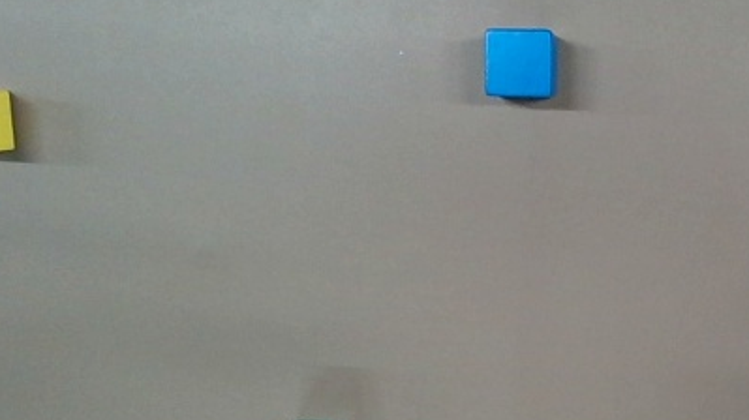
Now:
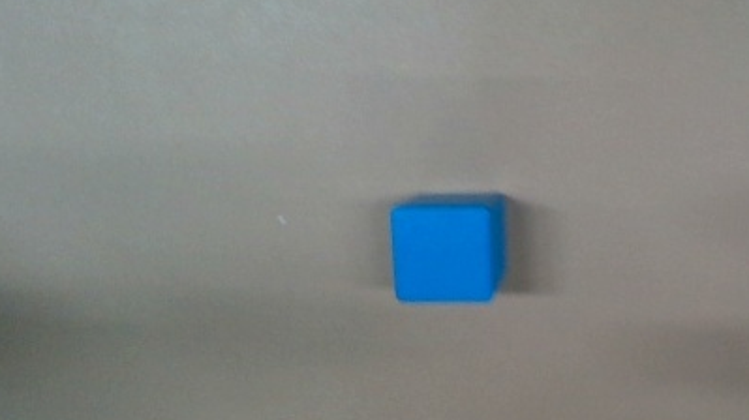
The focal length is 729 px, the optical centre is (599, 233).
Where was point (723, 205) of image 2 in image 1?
[709, 48]
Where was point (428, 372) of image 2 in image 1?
[497, 166]
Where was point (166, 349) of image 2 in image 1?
[310, 145]
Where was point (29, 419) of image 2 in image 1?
[208, 196]
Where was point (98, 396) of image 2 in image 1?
[259, 180]
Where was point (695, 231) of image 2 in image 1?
[689, 67]
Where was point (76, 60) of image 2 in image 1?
out of view
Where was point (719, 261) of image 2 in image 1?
[706, 89]
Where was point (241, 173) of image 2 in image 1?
[374, 17]
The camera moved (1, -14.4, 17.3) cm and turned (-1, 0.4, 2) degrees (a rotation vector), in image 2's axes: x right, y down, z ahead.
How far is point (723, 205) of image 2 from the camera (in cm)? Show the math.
Match in image 1: (709, 48)
Lens distortion: small
With the camera's turn undone = (709, 48) rotated by (1, -0.4, -2) degrees = (698, 31)
Parallax in y = 31 - 205 = -174 px
Pixels from centre = 31 - 233 = -202 px
Depth = (focal length * move down - pixels from centre * move ahead) / parallax = (729 * (-14.4) - (-202) * 17.3) / (-174) = (-10497.6 - (-3494.6)) / (-174) = -7003 / (-174) = 40.2 cm
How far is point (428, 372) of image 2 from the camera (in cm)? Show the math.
Match in image 1: (497, 166)
Lens distortion: small
With the camera's turn undone = (497, 166) rotated by (1, -0.4, -2) degrees = (489, 157)
Parallax in y = 157 - 372 = -215 px
Pixels from centre = 157 - 233 = -76 px
Depth = (focal length * move down - pixels from centre * move ahead) / parallax = (729 * (-14.4) - (-76) * 17.3) / (-215) = (-10497.6 - (-1314.8)) / (-215) = -9182.8 / (-215) = 42.7 cm
